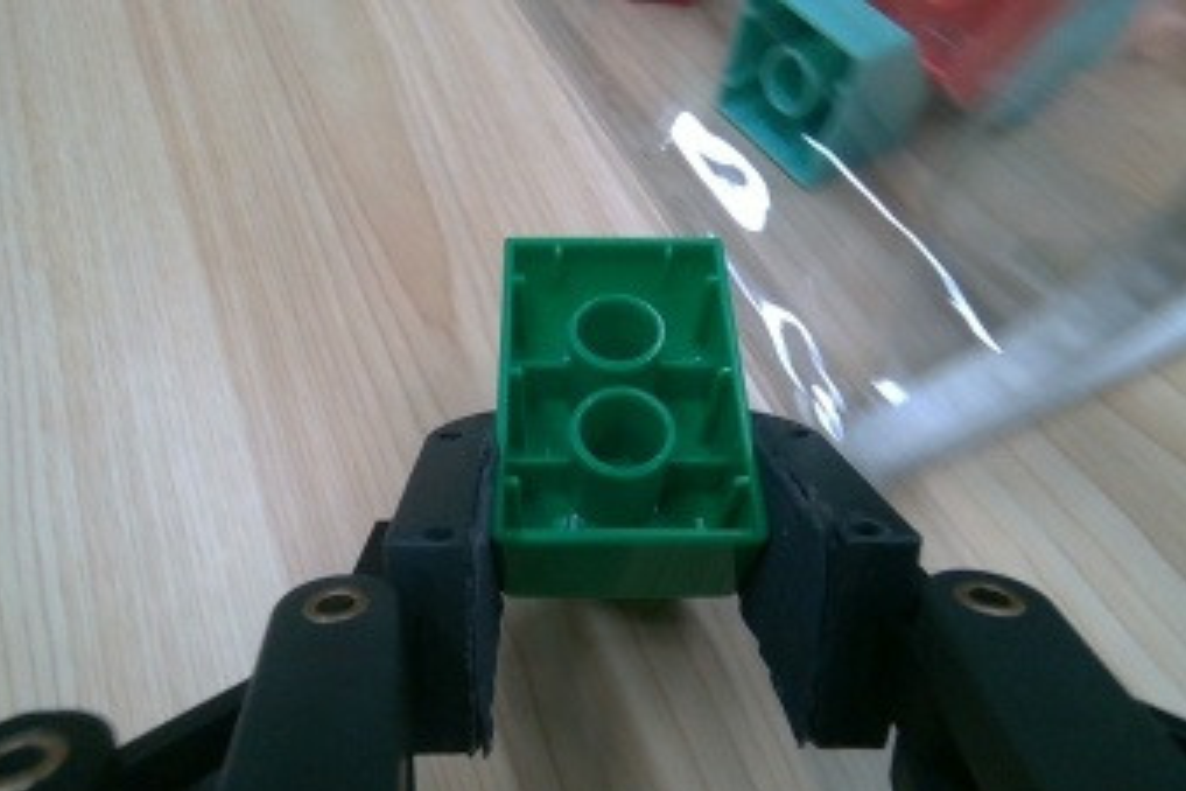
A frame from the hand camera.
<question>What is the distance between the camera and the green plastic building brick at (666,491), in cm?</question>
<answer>8.7 centimeters.</answer>
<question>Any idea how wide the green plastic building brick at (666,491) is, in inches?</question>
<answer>1.1 inches.</answer>
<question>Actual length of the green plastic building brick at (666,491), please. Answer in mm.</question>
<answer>44 millimeters.</answer>
